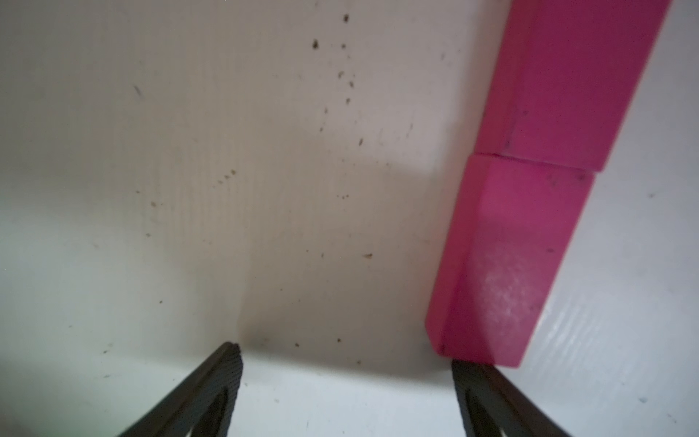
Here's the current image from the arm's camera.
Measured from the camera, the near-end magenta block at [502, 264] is 7 cm away.
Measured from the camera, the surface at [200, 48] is 7 cm away.
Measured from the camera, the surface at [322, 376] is 10 cm away.
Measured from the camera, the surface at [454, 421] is 10 cm away.
